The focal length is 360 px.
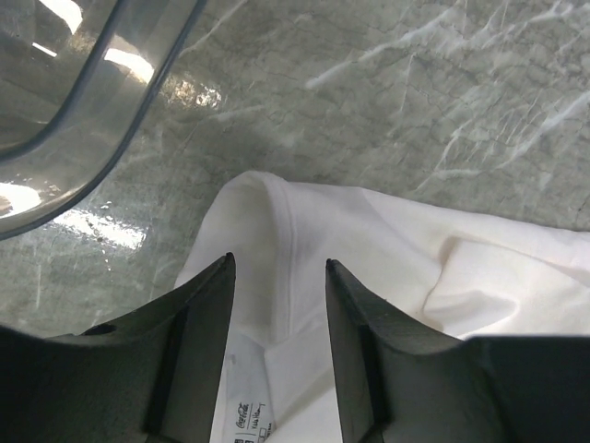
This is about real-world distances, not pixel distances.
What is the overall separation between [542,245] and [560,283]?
2.8 cm

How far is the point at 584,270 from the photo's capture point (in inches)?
8.75

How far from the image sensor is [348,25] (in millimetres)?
165

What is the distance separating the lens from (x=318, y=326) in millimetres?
196

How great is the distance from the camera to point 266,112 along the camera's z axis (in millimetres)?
164

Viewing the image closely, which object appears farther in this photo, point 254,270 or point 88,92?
point 254,270

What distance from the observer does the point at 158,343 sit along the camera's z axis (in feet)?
0.23

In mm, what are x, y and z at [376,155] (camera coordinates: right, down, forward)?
(42, -35, 183)

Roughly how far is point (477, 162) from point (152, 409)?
19.7 centimetres

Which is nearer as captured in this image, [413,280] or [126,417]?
[126,417]

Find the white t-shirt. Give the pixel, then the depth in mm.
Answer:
(387, 249), 192 mm

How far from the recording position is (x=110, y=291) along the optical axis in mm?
166

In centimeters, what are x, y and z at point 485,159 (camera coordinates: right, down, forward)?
(10.7, -3.6, 20.0)

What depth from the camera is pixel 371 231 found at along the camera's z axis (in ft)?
0.61

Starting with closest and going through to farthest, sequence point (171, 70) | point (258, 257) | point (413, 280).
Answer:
point (171, 70)
point (258, 257)
point (413, 280)

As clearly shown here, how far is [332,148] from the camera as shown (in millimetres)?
176

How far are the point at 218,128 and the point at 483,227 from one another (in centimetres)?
15.4

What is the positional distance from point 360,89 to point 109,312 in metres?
0.16
